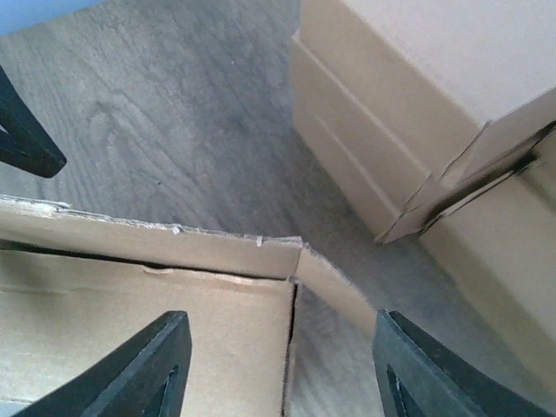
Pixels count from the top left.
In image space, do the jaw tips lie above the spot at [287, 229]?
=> no
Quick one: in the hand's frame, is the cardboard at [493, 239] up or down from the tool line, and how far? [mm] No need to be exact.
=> down 80
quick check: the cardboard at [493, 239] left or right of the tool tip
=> right
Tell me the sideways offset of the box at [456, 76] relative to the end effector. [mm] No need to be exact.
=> right 106
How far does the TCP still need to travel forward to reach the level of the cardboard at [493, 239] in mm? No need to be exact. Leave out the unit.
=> 191
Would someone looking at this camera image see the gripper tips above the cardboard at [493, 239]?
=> no
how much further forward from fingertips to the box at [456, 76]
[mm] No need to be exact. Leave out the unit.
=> 148
